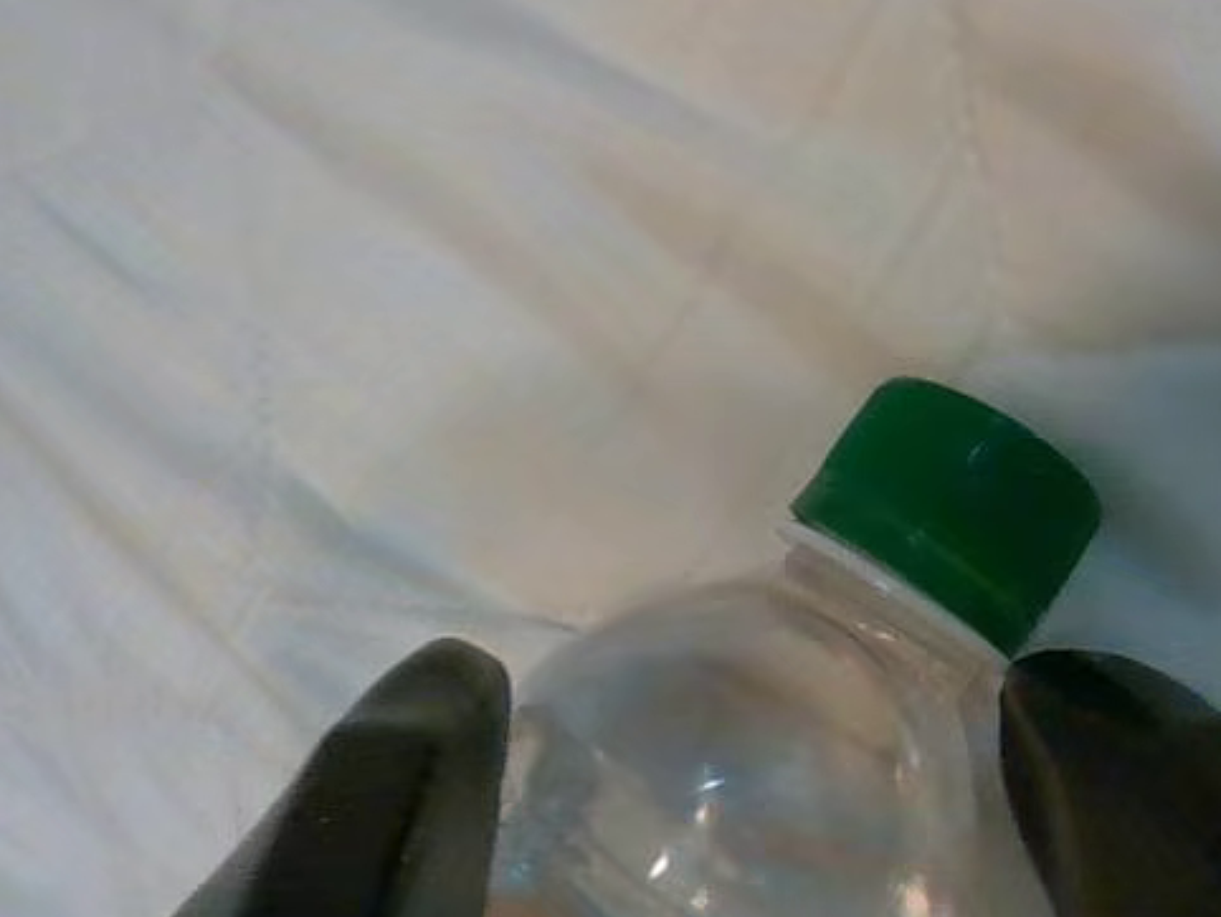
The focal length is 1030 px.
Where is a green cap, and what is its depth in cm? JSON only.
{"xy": [951, 507], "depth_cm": 9.3}
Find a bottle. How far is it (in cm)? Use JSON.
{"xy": [735, 854], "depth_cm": 10.3}
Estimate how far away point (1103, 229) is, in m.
0.10
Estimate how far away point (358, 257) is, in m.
0.14
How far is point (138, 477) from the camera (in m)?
0.17
